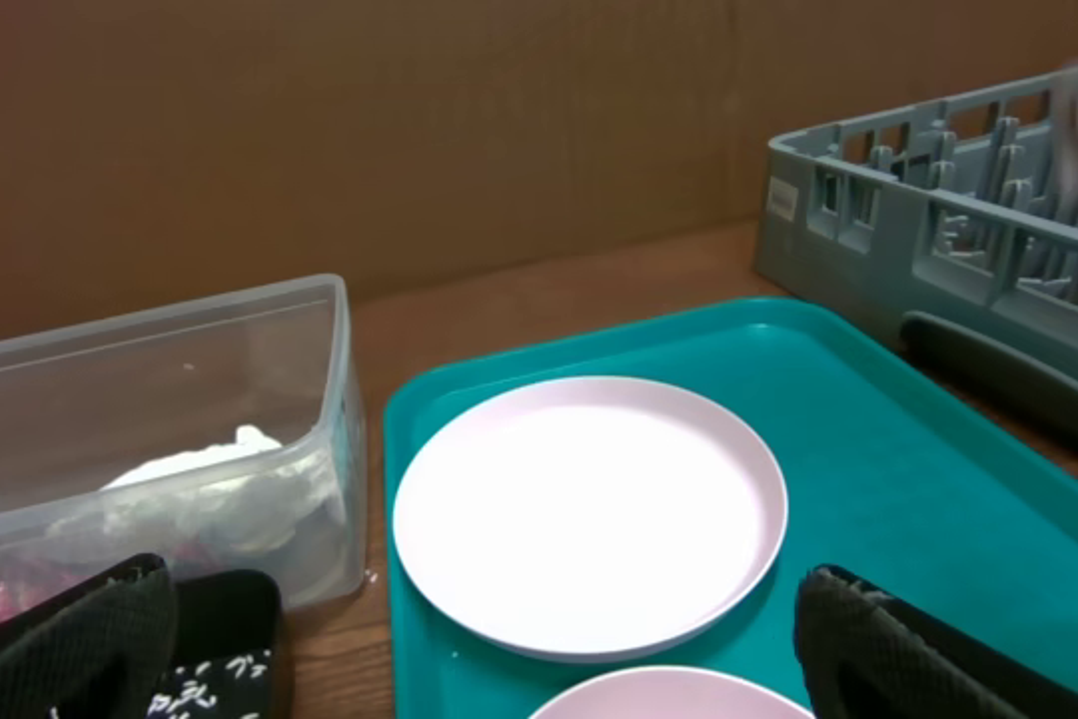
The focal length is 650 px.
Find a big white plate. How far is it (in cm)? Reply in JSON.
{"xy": [591, 502], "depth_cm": 33.2}
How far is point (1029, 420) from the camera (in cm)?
33.9
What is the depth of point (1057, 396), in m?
0.32
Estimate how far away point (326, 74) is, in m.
0.52
